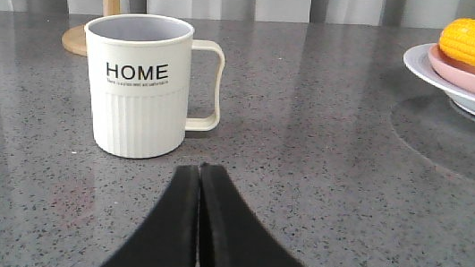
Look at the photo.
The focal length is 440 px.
- Along the approach direction, how far is the cream handle seen at (195, 124) past the fingertips? (in cm) Leave out the unit.
= 23.7
- how far left-right is the cup seen at (138, 52) relative to the hand
(in cm)
= left by 4.3
- Which side of the fingers is the cream handle seen at (195, 124) on, and how far over? (in cm)
= left by 0.4
- what's the side-to-side gap from the fingers to the plate seen at (416, 58)
(in cm)
= right by 24.0
- How far should I advance the hand so its fingertips are level with the cup seen at (138, 52)? (in cm) Leave out the unit.
= 19.4
- Estimate how much forward motion is left before the fingertips draw even with the plate seen at (416, 58). (in cm) Leave out the unit.
= 36.8
